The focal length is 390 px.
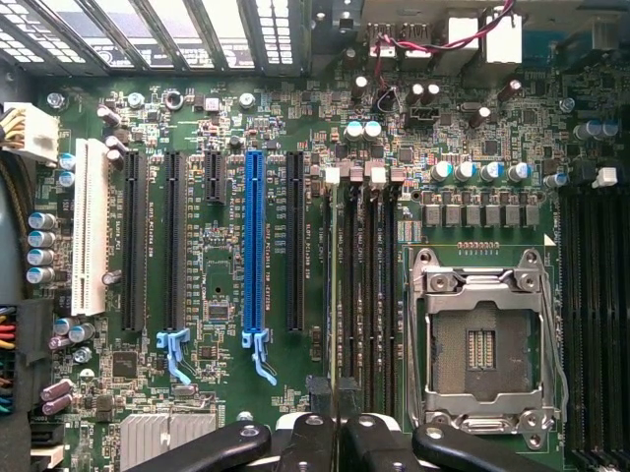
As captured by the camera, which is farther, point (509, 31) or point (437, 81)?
point (437, 81)

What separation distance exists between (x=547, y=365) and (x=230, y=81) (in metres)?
0.223

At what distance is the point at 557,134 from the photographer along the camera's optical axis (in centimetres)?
20.8

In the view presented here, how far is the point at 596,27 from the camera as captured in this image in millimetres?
186

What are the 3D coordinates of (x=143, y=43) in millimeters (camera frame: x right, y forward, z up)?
(-80, 179, 92)

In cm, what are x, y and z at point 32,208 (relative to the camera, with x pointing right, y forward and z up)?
(-14.6, 19.9, 1.6)

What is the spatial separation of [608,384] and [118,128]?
11.41 inches

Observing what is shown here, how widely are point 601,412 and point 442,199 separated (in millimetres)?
138

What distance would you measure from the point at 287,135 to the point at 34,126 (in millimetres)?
123

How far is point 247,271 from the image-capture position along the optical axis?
0.635 ft

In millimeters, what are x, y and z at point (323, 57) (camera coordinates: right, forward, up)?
(5, 206, 98)

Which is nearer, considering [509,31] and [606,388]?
[509,31]

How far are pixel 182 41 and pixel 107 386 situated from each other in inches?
6.85

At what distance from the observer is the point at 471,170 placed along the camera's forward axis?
19.8 cm

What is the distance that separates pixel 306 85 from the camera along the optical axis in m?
0.206

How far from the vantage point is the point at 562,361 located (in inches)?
7.90

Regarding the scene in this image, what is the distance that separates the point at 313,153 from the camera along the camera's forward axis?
0.204m

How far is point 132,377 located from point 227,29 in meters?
0.174

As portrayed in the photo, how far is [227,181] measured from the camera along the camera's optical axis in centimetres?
20.3

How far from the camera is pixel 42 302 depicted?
0.618 ft

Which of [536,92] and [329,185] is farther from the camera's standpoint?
[536,92]
